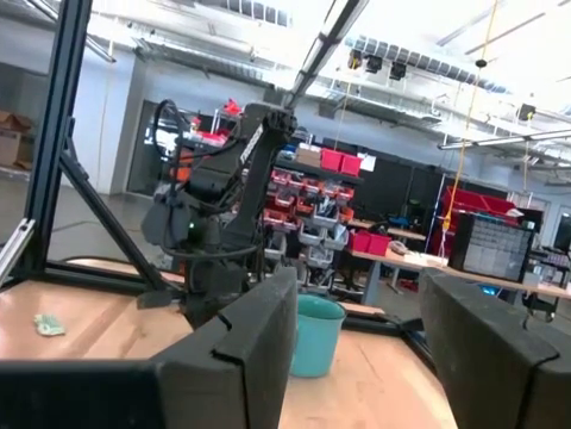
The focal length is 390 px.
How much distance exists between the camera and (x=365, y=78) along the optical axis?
4.82 m

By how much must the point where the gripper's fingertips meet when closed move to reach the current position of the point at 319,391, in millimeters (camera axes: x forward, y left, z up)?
(422, -28, -227)

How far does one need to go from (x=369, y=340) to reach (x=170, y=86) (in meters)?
5.52

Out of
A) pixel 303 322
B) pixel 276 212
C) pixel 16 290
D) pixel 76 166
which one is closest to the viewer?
pixel 303 322

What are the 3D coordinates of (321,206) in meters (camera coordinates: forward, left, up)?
(2.644, -0.256, 0.052)

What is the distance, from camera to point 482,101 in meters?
4.79

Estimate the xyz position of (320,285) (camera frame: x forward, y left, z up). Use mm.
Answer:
(2699, -253, -501)

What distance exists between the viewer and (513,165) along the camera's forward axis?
5315mm

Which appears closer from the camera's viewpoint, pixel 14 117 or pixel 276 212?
pixel 276 212

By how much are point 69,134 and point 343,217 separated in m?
2.09

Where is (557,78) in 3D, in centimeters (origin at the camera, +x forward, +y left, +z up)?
(399.4, -302.9, 152.2)

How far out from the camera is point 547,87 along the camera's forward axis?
421.1 cm

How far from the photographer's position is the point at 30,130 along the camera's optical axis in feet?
17.43

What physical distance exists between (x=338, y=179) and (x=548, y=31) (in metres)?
2.58

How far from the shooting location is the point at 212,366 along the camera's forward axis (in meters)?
0.06

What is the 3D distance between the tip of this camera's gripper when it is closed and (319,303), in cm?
53.3

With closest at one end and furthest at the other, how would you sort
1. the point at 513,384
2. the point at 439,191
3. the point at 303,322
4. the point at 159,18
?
the point at 513,384, the point at 303,322, the point at 159,18, the point at 439,191

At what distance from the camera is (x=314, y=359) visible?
1.808ft

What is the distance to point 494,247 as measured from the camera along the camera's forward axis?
2.58 meters

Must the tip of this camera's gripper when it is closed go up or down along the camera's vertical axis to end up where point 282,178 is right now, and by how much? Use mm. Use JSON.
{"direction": "up", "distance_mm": 270}

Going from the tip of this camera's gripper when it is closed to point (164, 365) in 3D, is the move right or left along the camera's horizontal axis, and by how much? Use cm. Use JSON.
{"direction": "left", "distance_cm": 3.2}

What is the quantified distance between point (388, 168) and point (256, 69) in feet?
7.21

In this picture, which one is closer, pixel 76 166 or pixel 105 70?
pixel 76 166

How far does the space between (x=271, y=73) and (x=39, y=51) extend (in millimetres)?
3013

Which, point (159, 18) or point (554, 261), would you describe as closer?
point (554, 261)

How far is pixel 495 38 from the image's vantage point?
360.1 cm

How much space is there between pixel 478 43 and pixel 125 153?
4.61 m
